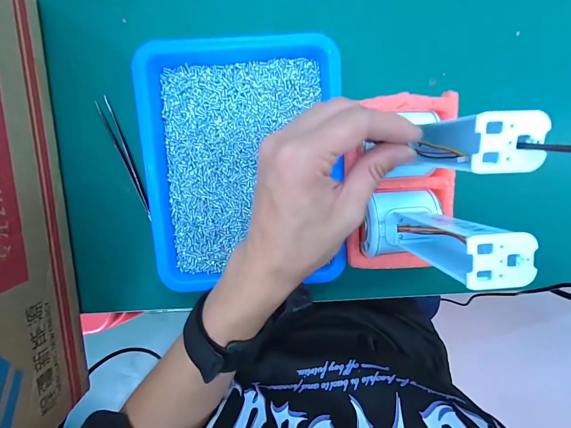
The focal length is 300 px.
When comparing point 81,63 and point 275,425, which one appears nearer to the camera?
point 275,425

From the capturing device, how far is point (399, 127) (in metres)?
0.149

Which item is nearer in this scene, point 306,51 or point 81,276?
point 306,51

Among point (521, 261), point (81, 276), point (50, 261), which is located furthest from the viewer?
point (81, 276)

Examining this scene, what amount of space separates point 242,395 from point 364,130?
0.245 meters

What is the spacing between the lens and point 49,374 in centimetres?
25.6

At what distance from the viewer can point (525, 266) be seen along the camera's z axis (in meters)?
0.135

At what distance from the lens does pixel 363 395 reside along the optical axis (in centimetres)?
25.3

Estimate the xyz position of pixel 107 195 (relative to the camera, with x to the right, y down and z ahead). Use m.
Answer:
(-0.196, -0.021, 0.326)

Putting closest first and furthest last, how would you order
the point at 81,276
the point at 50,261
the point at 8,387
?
the point at 8,387 < the point at 50,261 < the point at 81,276

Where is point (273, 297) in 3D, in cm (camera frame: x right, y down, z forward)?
(-0.7, 5.0, 17.8)

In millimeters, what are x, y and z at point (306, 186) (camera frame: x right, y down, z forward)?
(10, -13, 142)

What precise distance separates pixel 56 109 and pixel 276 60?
20.8 cm

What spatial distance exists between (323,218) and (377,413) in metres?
0.189

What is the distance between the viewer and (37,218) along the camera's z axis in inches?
9.69

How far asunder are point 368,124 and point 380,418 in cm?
22.9

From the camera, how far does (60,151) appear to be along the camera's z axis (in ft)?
0.916

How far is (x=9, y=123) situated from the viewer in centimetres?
22.4

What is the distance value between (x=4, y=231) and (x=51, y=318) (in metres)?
0.091

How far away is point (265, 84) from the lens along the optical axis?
0.265 meters

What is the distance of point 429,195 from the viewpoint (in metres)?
0.241

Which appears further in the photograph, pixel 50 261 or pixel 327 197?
pixel 50 261

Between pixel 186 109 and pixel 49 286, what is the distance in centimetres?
19.7
